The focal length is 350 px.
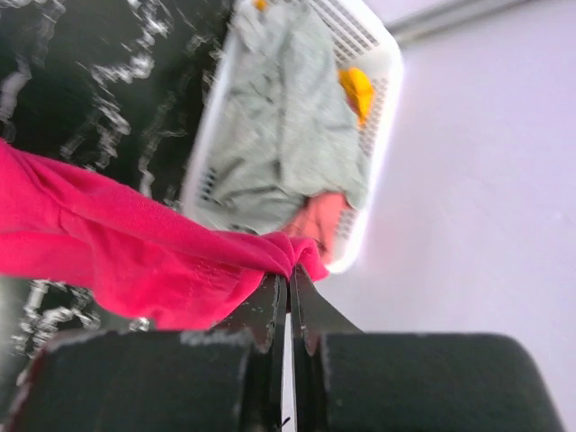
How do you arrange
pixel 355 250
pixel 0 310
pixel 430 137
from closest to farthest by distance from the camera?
pixel 0 310 < pixel 430 137 < pixel 355 250

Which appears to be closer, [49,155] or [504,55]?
[49,155]

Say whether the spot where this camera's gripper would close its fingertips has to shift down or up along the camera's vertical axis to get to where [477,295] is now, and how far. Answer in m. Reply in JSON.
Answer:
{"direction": "down", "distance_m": 0.060}

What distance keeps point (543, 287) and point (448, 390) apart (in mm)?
372

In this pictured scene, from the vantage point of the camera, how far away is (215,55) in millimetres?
450

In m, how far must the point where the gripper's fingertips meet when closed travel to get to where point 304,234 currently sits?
0.297

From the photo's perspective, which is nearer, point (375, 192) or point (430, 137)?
point (430, 137)

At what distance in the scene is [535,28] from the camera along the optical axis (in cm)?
38.3

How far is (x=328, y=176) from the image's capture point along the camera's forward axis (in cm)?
43.5

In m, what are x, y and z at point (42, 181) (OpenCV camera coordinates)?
(-0.126, -0.020, 0.177)

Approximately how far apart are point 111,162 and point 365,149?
337 millimetres

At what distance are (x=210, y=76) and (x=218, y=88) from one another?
0.400 feet

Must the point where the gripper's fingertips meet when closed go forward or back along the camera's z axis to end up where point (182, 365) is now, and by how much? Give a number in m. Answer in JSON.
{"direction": "back", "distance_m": 0.115}

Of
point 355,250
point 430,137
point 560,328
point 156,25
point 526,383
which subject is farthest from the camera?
point 355,250

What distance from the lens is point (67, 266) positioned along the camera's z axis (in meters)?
0.194

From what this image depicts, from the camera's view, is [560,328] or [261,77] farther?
[261,77]

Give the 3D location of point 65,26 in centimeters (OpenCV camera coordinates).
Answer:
(-22.8, -19.5, 35.1)

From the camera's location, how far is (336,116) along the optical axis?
1.438ft

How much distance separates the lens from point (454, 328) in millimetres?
376

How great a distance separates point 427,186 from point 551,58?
0.180 m

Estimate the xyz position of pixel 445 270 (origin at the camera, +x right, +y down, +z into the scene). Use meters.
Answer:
(0.175, 0.058, 0.400)

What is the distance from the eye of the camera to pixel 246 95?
15.02 inches

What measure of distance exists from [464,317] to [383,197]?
18.8 centimetres

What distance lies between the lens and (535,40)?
14.98 inches

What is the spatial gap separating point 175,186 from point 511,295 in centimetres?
39.0

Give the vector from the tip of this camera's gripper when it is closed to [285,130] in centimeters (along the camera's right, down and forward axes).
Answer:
(-0.5, -12.1, 25.0)

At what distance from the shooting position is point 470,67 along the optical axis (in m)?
0.432
